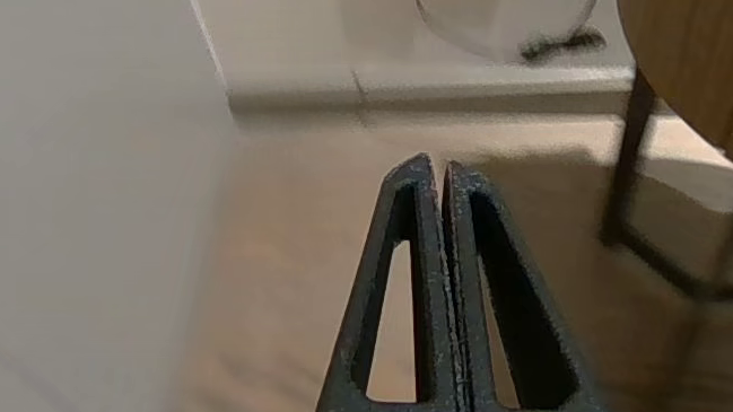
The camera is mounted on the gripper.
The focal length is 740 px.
please estimate depth for the surface at 271,113
Report lengths in metres. Answer in JSON.
Answer:
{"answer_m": 1.151}
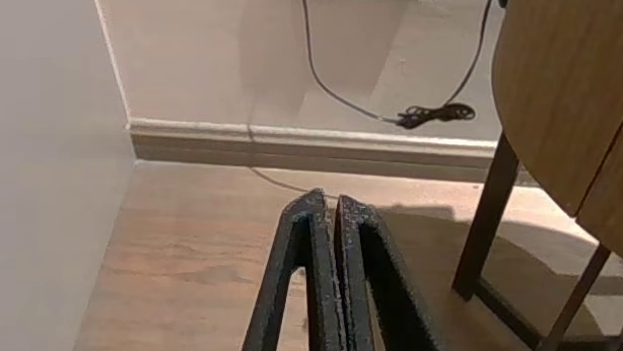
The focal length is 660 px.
please estimate depth for the surface at 486,151
Report lengths in metres. Answer in JSON.
Answer:
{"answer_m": 1.123}
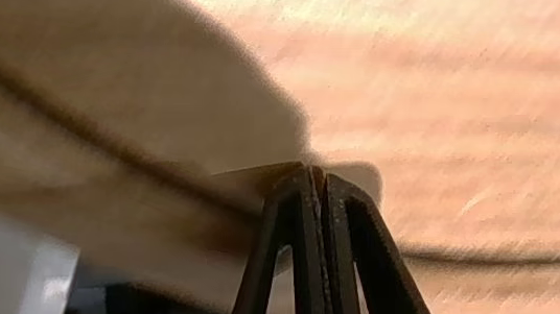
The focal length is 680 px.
please estimate depth for the surface at 38,259
Report lengths in metres. Answer in JSON.
Answer:
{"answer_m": 0.505}
